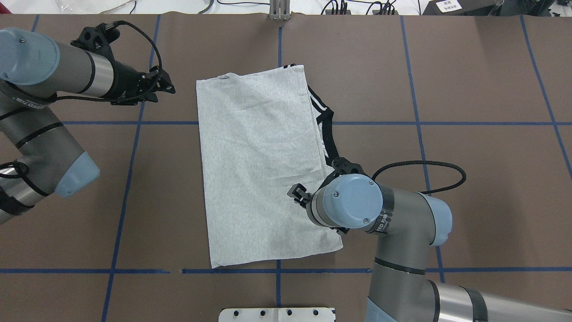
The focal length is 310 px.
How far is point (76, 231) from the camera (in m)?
0.784
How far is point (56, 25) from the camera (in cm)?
102.1
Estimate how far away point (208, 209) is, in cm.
80.2
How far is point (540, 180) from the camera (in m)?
0.852
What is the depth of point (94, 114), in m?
0.900
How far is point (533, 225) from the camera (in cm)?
80.8
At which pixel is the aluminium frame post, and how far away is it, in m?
(279, 10), 0.993 m
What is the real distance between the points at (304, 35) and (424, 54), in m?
0.383
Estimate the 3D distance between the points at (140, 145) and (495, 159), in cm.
98.1
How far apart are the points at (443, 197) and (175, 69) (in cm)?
85.7
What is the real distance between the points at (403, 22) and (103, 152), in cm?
100.7
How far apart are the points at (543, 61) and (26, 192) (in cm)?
136.4
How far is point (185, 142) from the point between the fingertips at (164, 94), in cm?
17.0
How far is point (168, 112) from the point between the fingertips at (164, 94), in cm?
17.0
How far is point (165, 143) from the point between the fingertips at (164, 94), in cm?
17.5
